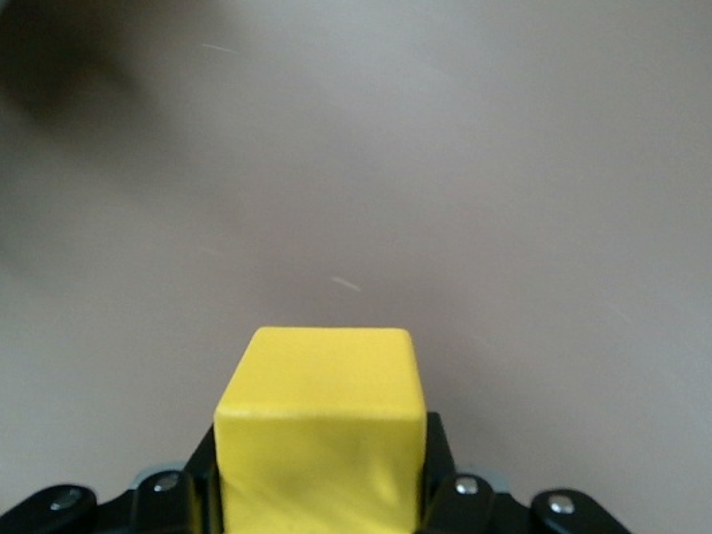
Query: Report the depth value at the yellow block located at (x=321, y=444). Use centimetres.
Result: Maybe 13.0 centimetres.
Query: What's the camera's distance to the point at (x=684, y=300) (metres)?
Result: That's 0.350 metres.
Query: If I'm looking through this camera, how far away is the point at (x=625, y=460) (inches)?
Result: 14.7 inches or so.
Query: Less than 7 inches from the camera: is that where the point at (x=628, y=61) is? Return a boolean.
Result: False
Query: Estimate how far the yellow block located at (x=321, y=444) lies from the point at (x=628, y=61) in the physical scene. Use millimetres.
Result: Around 326 millimetres, point to point.
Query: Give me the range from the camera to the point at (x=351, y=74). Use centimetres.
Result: Somewhere near 35.1 centimetres.
